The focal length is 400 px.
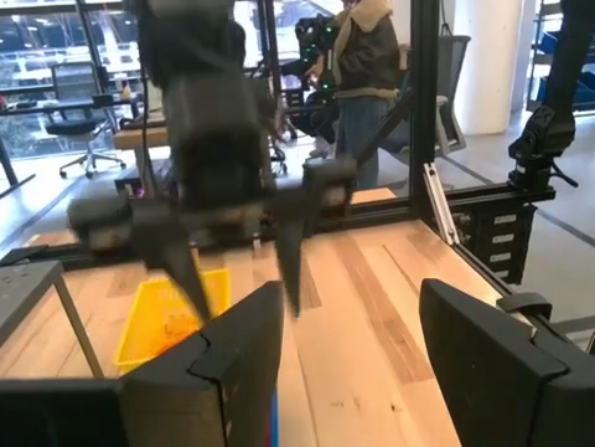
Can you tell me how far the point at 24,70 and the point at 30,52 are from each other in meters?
0.178

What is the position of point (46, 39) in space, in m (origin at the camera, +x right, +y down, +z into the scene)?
(-2.379, -1.747, 3.927)

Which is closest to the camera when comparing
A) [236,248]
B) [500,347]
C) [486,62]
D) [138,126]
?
[500,347]

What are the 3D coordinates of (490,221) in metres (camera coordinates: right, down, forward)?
(0.377, -0.004, 0.763)

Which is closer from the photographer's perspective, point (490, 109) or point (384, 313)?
point (384, 313)

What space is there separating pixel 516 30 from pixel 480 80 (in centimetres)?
54.3

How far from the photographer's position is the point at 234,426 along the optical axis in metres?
0.065

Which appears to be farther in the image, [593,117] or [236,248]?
[593,117]

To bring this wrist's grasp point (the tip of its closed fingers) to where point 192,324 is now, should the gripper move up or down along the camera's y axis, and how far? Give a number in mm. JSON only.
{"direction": "down", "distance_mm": 105}

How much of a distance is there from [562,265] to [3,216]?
4161 millimetres

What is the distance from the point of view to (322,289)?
56.9 cm

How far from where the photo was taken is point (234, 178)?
26.4 cm

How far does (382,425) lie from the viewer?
0.357 m

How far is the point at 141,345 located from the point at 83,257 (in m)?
0.331

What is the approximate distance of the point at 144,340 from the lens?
1.505 ft

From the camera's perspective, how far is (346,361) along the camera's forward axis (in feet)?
1.426

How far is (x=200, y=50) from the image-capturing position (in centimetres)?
25.6

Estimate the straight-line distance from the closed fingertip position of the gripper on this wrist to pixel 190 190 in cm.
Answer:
17.6

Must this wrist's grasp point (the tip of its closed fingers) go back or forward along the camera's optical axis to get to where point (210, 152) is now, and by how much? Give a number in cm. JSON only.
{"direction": "forward", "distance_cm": 14.1}

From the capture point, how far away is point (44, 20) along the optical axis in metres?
3.884

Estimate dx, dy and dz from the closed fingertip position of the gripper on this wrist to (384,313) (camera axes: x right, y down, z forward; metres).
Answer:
(0.095, 0.094, 0.397)

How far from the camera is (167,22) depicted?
24.1 cm

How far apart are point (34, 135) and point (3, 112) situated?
18.04 inches

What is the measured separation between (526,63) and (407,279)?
14.991 feet

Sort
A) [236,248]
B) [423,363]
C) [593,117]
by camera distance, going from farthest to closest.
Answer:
[593,117]
[236,248]
[423,363]

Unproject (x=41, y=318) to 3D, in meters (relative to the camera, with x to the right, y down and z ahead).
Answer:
(-0.359, 0.133, 0.578)

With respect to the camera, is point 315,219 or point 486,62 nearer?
point 315,219
